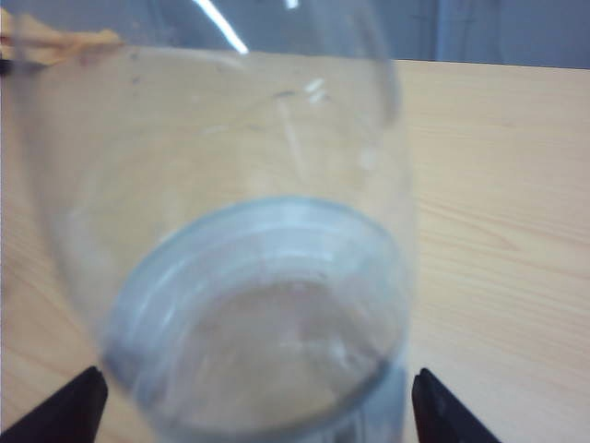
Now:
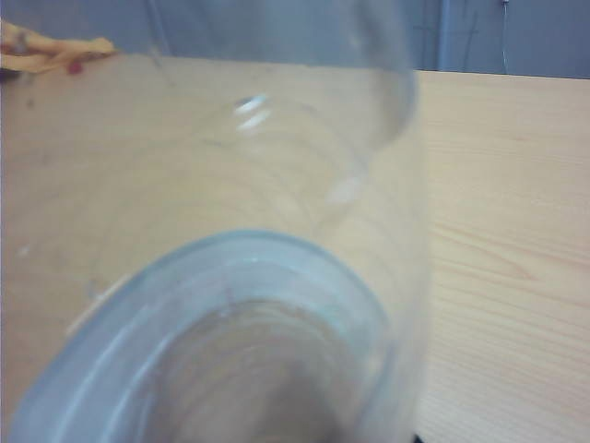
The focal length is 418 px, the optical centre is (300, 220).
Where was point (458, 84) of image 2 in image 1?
[453, 73]
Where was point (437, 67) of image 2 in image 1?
[434, 57]
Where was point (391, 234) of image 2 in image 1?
[388, 212]
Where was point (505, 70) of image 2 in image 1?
[502, 60]
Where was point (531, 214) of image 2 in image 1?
[517, 193]
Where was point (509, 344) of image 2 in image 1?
[492, 304]
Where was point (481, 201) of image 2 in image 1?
[472, 182]
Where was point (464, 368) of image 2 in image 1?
[452, 324]
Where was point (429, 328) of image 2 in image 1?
[421, 291]
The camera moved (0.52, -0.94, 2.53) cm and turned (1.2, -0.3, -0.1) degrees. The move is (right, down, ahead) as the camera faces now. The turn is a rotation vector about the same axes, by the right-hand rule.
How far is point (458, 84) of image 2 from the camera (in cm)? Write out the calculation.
Match in image 1: (453, 73)
Lens distortion: small
Corrected for the turn = (453, 73) rotated by (-1.2, 0.3, 0.1) degrees = (455, 83)
Parallax in x = 455 - 458 = -3 px, too small to triangulate
Depth ≈ 53.2 cm
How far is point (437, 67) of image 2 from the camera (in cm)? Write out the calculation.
Match in image 1: (434, 57)
Lens distortion: small
Corrected for the turn = (434, 57) rotated by (-1.2, 0.3, 0.1) degrees = (436, 67)
Parallax in x = 436 - 437 = -1 px, too small to triangulate
Depth ≈ 176.7 cm
